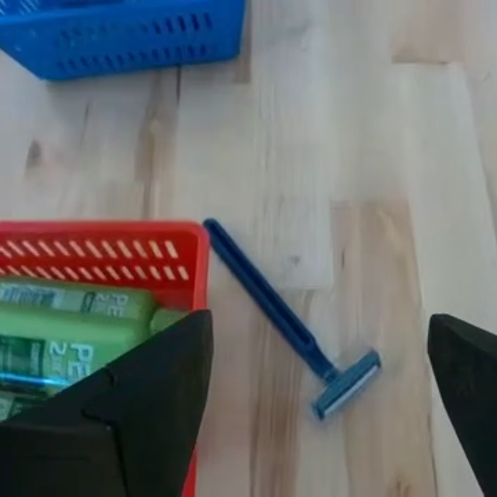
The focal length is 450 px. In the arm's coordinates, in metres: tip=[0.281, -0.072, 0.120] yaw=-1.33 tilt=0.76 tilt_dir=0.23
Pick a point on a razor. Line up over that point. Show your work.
Razor: at (291, 325)
Where the gripper would land: (302, 385)
Gap right in the image ~ -0.005 m
Gap up in the image ~ 0.027 m
Image right, in the arm's axes = (cos(yaw), sin(yaw)) = (cos(-1.33), sin(-1.33)) = (0.238, -0.971)
Image up, in the arm's axes = (-sin(yaw), cos(yaw)) = (0.971, 0.238)
Move = gap right * image right + gap up * image up = -0.005 * (0.238, -0.971) + 0.027 * (0.971, 0.238) = (0.025, 0.011) m
New position = tip + move = (0.281, -0.072) + (0.025, 0.011) = (0.306, -0.061) m
Distance to move = sqrt(0.025**2 + 0.011**2) = 0.027 m
Lined up before the move (within 0.02 m)? 0.027 >= 0.02, so no
